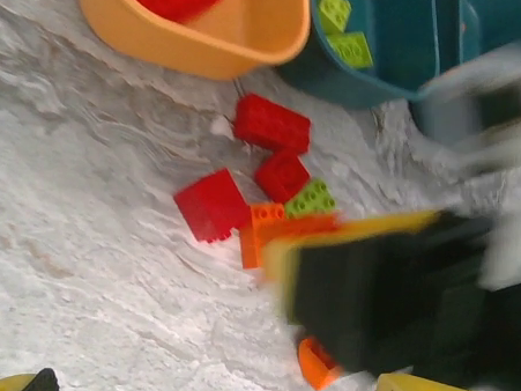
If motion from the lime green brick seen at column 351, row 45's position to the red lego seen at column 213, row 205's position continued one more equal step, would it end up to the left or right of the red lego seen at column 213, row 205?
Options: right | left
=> left
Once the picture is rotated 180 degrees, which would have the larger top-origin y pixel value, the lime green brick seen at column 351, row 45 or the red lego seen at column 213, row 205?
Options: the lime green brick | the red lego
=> the lime green brick
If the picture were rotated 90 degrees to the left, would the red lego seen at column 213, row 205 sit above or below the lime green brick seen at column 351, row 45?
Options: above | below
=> below
